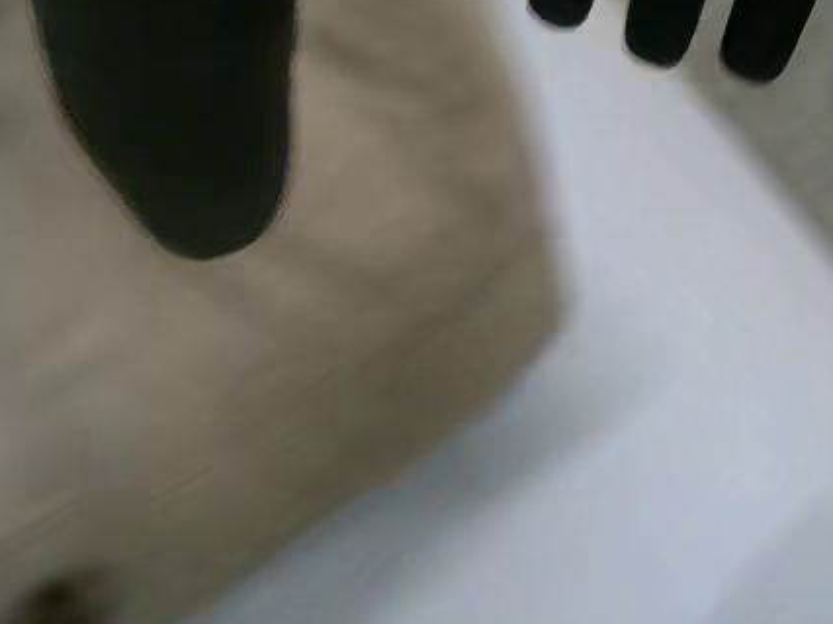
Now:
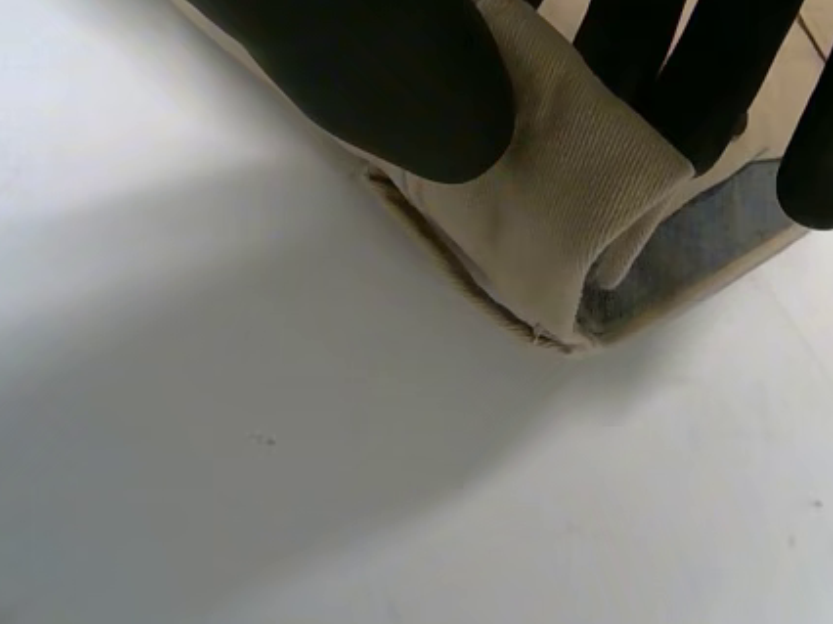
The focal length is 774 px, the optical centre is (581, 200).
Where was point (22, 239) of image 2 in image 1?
out of view
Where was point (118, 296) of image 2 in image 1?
out of view
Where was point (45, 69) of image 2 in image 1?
out of view
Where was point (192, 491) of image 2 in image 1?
out of view
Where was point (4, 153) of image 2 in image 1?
out of view
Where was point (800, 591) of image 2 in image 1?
out of view
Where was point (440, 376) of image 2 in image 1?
out of view
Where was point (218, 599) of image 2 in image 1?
out of view
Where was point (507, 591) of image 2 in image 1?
out of view
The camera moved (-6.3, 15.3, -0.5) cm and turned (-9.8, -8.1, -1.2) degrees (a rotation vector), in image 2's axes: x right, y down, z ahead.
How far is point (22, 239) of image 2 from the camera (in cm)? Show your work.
Match in image 1: out of view, so can't triangulate
Depth by eye ≈ 12.8 cm
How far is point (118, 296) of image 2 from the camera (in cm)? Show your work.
Match in image 1: out of view, so can't triangulate
Depth by eye ≈ 13.1 cm
